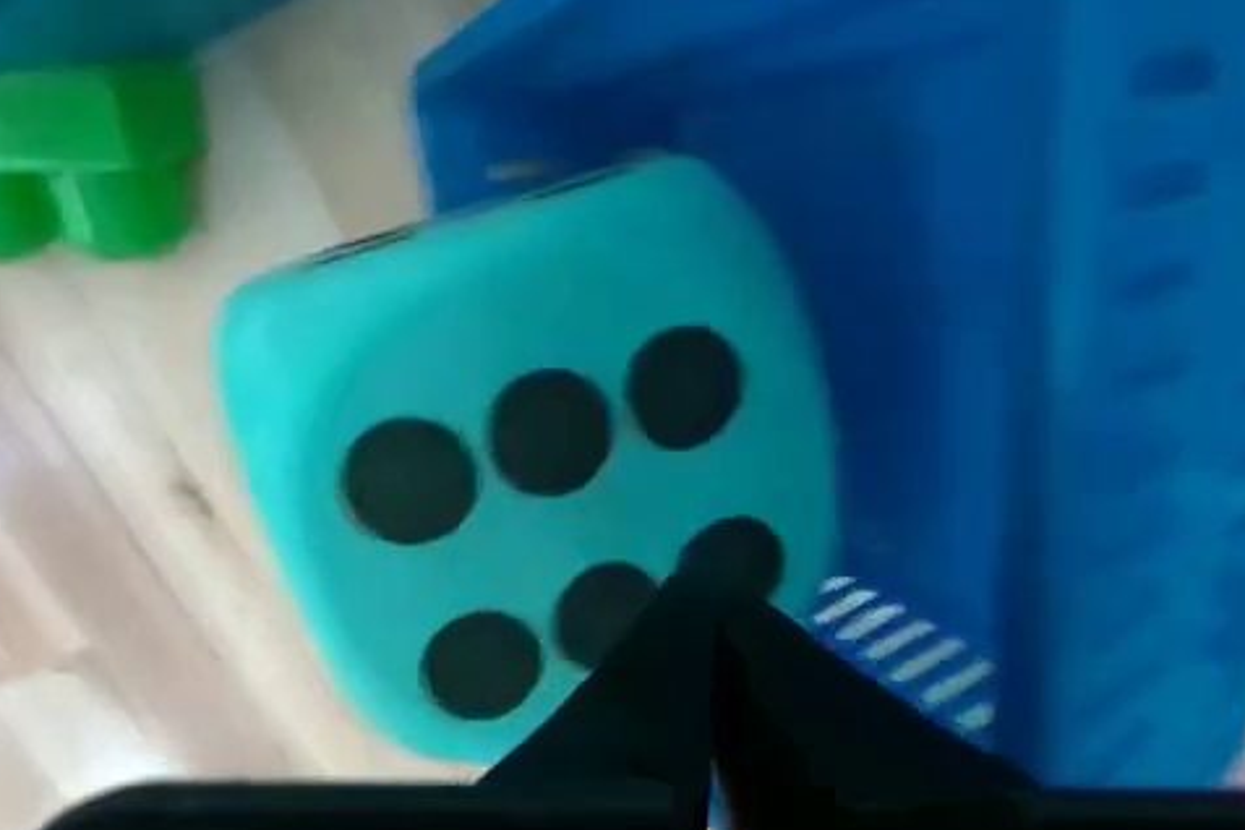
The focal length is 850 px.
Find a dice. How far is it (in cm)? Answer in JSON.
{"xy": [525, 395], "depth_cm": 10.6}
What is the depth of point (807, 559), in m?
0.128
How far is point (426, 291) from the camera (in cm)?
10.0
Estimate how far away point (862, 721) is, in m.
0.067
